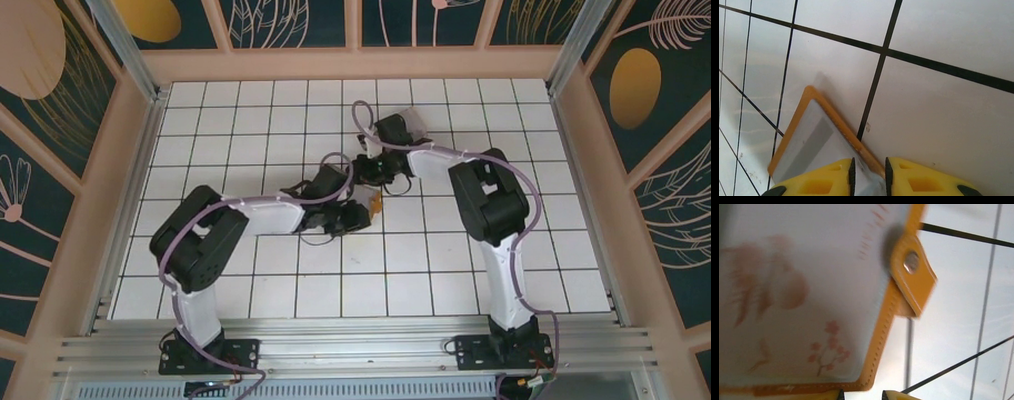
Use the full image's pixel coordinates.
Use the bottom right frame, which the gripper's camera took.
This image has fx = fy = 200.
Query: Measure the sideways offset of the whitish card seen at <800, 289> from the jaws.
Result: left by 0.024 metres
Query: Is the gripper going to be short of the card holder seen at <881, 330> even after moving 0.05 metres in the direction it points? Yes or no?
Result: no
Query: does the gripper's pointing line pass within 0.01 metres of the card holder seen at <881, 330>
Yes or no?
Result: no
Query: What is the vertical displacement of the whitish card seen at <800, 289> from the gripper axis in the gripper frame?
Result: up by 0.051 metres
